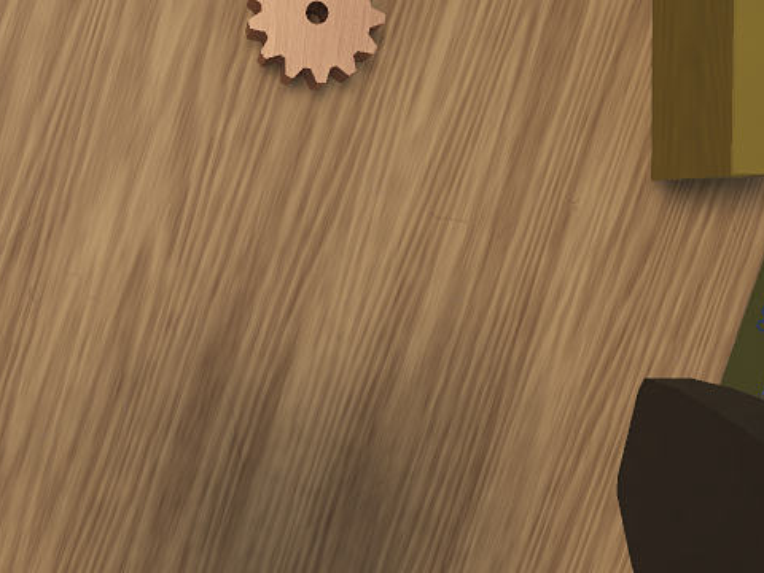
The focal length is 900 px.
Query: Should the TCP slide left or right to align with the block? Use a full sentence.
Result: In this image, the block sits on the gripper's right.
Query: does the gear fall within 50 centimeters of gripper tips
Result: Yes.
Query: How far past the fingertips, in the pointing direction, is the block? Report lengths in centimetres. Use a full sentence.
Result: The forward distance from the fingertips along the tool axis to the block is 19.0 centimeters.
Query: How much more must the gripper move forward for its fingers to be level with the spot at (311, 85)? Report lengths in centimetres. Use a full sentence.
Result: The fingertips would draw level with the spot at (311, 85) after a forward move of 21.9 centimeters.
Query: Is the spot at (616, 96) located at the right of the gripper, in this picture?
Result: Yes.
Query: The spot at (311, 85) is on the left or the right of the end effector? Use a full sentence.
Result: The spot at (311, 85) is positioned to the gripper's right.
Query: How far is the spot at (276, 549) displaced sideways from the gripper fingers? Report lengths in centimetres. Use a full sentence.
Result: The TCP must translate sideways to align with the spot at (276, 549), by 0.4 centimeters to the right.
